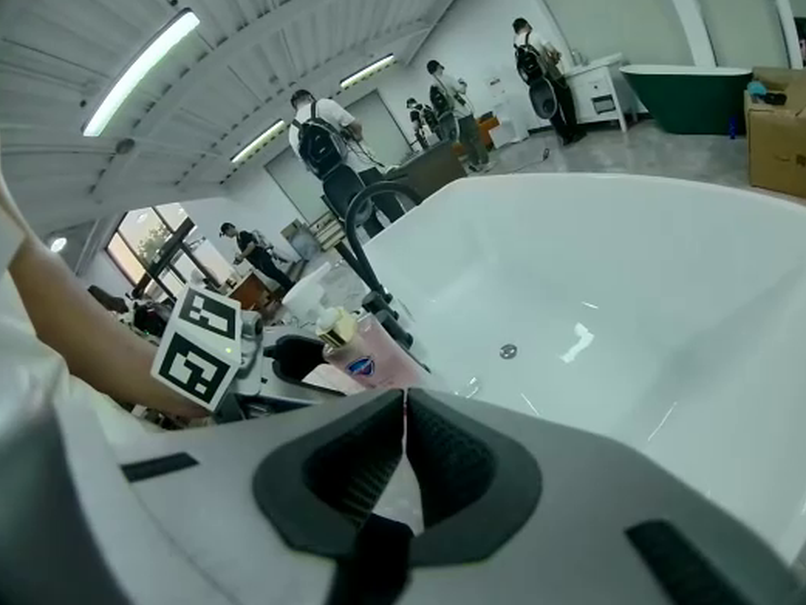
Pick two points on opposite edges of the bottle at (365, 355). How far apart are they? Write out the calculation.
Actual size ≈ 6.1 cm
Edge pixels: (348, 373), (387, 334)
Apparent size = √((387 − 348)² + (373 − 334)²) = 55 px
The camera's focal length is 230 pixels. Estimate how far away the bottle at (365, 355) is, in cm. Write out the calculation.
Depth = focal length × actual size ÷ apparent size = 230 × 6.1 ÷ 55 = 25.5 cm
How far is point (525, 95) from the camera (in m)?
2.788
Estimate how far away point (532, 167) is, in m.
2.374
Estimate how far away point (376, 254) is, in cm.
119.5
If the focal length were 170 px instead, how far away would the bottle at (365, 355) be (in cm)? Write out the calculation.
Depth = focal length × actual size ÷ apparent size = 170 × 6.1 ÷ 55 = 18.9 cm
